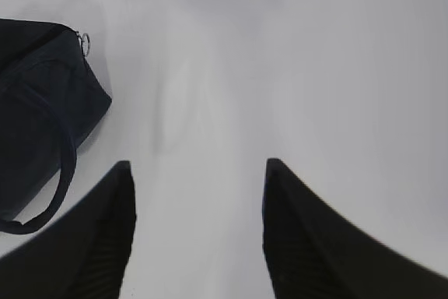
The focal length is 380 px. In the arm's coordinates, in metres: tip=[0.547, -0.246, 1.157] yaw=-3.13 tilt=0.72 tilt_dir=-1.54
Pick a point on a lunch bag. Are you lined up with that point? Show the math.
Lunch bag: pixel (12, 120)
Where the gripper would land if lowered vertically: (198, 212)
Gap right in the picture ≈ -0.174 m
Gap up in the picture ≈ 0.084 m
Picture right, in the arm's axes = (cos(yaw), sin(yaw)) = (cos(-3.13), sin(-3.13)) = (-1.000, -0.012)
Picture up, in the arm's axes = (-sin(yaw), cos(yaw)) = (0.012, -1.000)
Move = gap right × picture right + gap up × picture up = -0.174 × (-1.000, -0.012) + 0.084 × (0.012, -1.000) = (0.175, -0.082) m
Goal = tip + move = (0.547, -0.246) + (0.175, -0.082) = (0.722, -0.328) m
Distance to move = √(0.175² + (-0.082)²) = 0.193 m
Lined up (within 0.02 m)? 0.193 ≥ 0.02, so no
